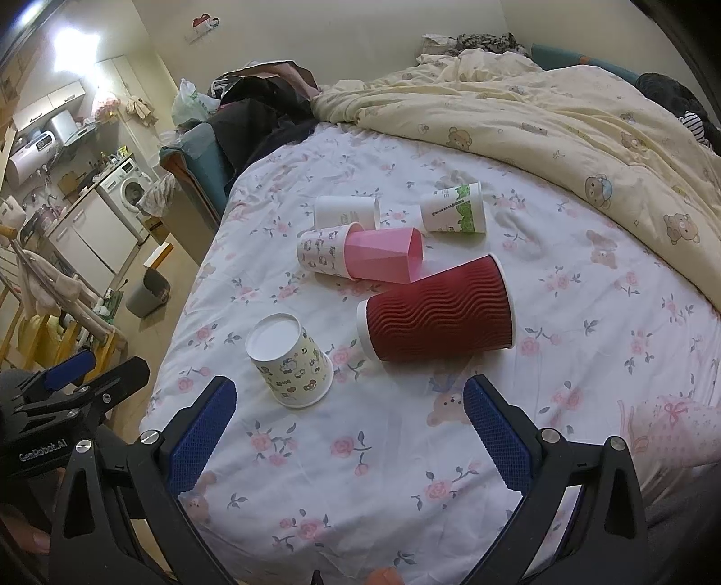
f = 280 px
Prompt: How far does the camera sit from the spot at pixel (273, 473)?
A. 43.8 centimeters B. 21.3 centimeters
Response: B

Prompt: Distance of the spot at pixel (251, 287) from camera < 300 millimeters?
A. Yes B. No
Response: B

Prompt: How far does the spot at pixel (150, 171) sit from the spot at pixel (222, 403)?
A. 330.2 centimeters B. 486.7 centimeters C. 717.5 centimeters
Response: A

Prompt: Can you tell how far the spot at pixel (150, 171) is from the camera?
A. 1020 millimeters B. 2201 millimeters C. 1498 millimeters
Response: B

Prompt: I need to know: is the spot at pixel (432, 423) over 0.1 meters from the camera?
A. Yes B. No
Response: A

